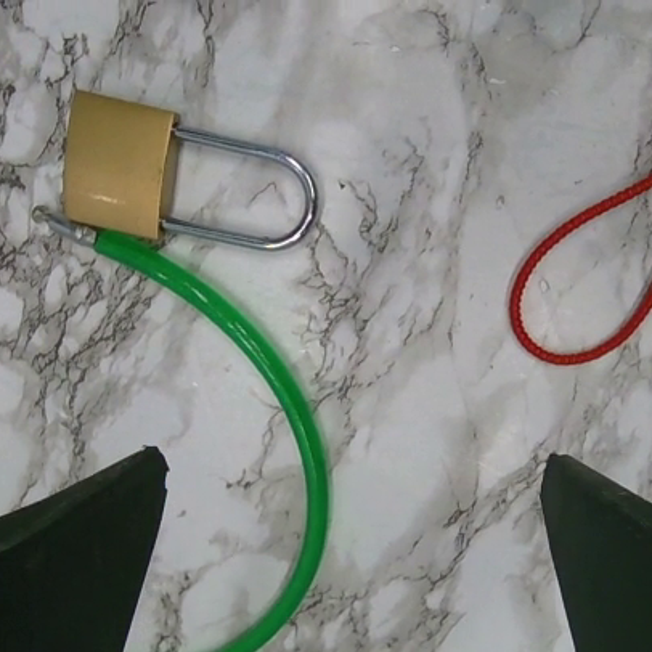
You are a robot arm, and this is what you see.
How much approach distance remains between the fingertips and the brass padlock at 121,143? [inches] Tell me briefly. Looks like 7.1 inches.
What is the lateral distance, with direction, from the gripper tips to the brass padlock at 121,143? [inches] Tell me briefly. Roughly 4.2 inches to the left.
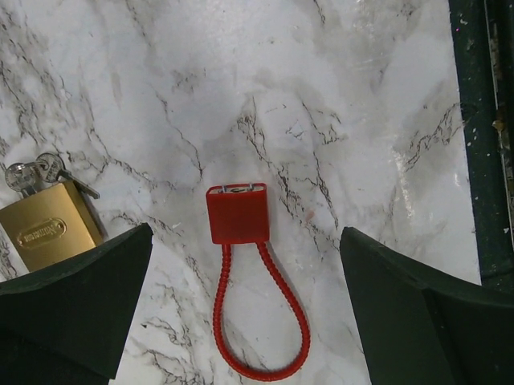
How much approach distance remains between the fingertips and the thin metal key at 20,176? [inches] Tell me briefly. Looks like 2.3 inches.
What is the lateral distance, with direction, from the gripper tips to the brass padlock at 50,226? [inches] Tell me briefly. Roughly 4.8 inches to the left.
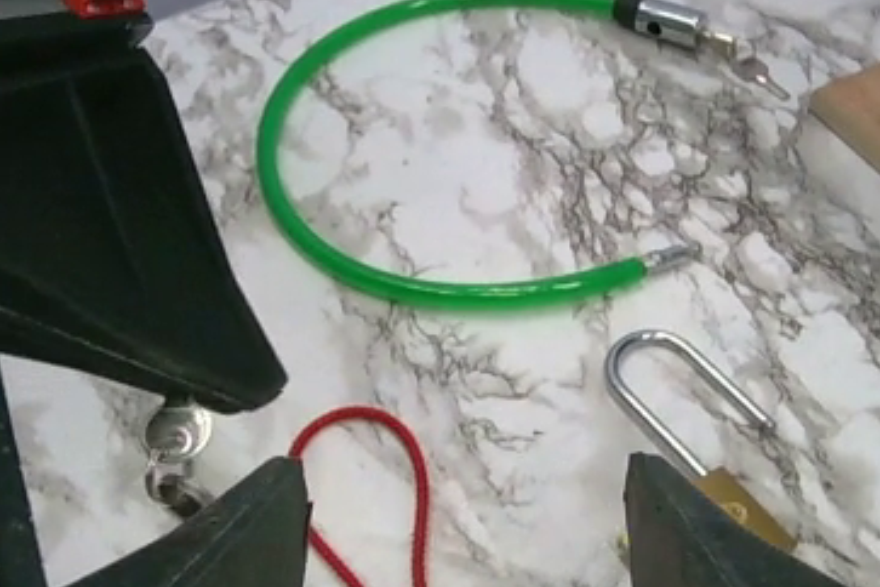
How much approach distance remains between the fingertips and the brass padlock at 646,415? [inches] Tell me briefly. Looks like 6.8 inches.
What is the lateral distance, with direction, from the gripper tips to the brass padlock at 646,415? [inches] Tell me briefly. Roughly 2.8 inches to the right.
